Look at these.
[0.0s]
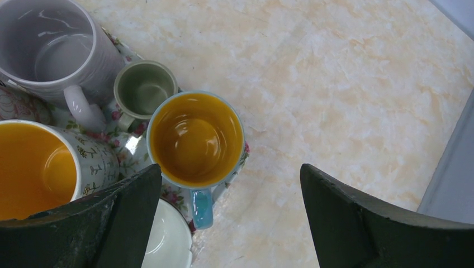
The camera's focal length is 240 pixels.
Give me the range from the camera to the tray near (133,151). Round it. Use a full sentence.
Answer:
The range from the camera to the tray near (133,151) is 30 cm.
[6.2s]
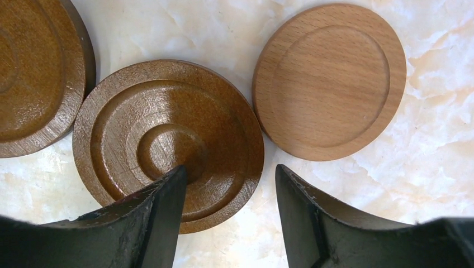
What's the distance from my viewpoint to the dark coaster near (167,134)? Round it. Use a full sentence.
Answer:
From where the picture was taken, the dark coaster near (167,134) is about 14 cm away.
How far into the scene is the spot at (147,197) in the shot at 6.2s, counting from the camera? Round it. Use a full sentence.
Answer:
The camera depth at the spot at (147,197) in the shot at 6.2s is 9 cm.
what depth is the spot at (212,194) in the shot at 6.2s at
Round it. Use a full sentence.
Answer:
The camera sees the spot at (212,194) in the shot at 6.2s at a depth of 15 cm.
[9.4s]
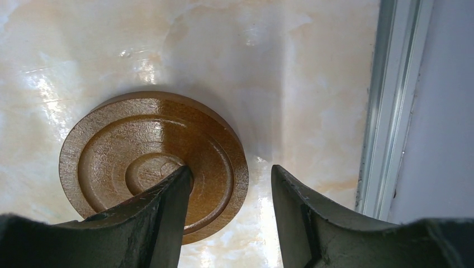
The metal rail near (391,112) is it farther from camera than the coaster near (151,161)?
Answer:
Yes.
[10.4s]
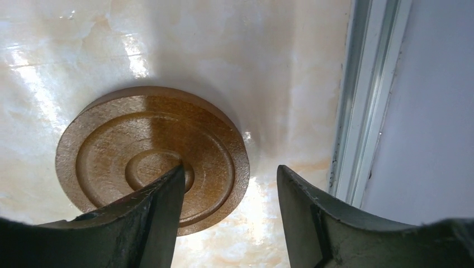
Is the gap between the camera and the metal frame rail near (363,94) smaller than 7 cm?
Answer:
No.
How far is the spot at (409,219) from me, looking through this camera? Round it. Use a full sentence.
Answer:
Relative to the camera, the spot at (409,219) sits at a depth of 19 cm.
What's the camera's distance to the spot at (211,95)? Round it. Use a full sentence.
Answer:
The distance from the camera to the spot at (211,95) is 13 cm.
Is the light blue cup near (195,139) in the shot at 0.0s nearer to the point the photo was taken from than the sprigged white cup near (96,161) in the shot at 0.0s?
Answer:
No.
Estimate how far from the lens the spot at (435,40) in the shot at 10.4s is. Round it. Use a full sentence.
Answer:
From where the picture was taken, the spot at (435,40) in the shot at 10.4s is about 14 cm away.
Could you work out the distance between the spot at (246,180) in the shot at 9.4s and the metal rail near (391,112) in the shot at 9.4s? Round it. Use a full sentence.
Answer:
The spot at (246,180) in the shot at 9.4s and the metal rail near (391,112) in the shot at 9.4s sit about 11 cm from each other.
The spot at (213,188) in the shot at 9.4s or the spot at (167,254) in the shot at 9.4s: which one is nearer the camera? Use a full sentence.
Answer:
Of the spot at (213,188) in the shot at 9.4s and the spot at (167,254) in the shot at 9.4s, the lower depth value goes to the spot at (167,254) in the shot at 9.4s.
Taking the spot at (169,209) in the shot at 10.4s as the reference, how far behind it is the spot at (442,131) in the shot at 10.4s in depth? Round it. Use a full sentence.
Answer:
The extra depth of the spot at (442,131) in the shot at 10.4s over the spot at (169,209) in the shot at 10.4s is 4 cm.
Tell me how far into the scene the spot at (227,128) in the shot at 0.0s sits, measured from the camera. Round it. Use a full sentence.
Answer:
The camera's distance to the spot at (227,128) in the shot at 0.0s comes out to 25 cm.
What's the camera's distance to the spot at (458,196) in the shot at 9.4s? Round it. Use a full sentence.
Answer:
The z-distance from the camera to the spot at (458,196) in the shot at 9.4s is 17 cm.
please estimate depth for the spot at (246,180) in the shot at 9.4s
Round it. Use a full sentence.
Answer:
The spot at (246,180) in the shot at 9.4s lies at roughly 15 cm from the camera.
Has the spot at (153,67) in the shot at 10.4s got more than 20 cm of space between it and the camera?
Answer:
No.
